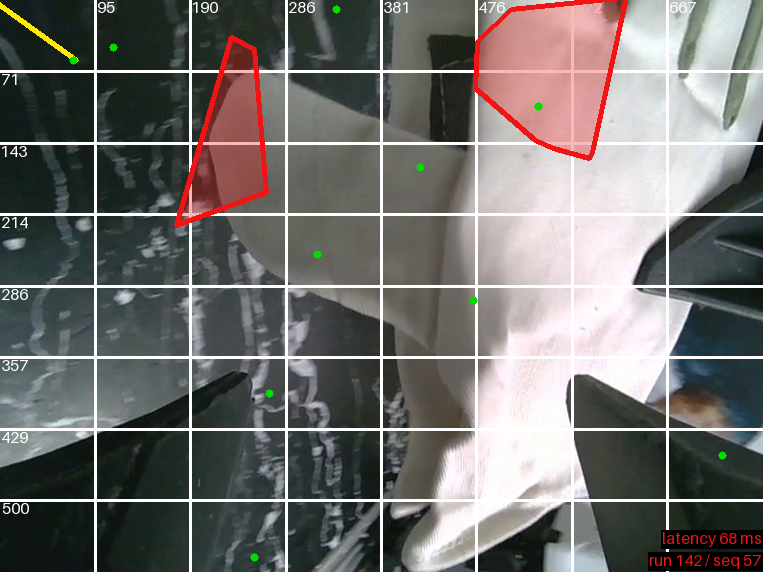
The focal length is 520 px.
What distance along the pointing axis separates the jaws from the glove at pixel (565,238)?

3.5 centimeters ahead.

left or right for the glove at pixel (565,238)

Right!

